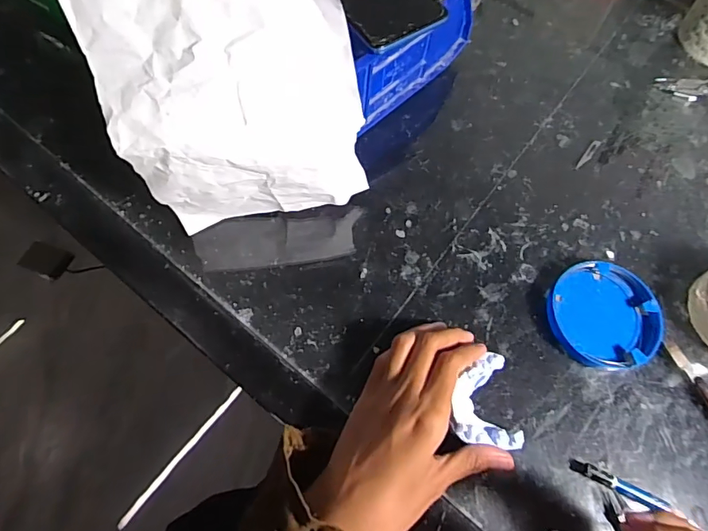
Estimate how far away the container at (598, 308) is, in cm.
35.2
